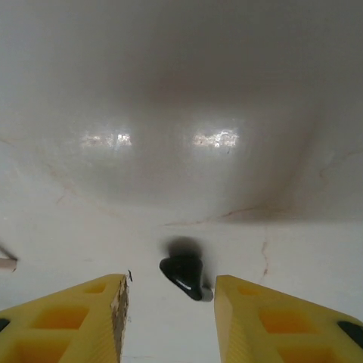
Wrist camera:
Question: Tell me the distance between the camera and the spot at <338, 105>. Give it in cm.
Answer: 7.3

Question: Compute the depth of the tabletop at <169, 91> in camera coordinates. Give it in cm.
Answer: 7.6

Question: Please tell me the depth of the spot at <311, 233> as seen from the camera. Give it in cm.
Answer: 10.2

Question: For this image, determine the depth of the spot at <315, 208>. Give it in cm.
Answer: 9.4

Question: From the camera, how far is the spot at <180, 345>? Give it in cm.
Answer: 17.5

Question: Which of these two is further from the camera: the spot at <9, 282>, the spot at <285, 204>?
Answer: spot at <9, 282>

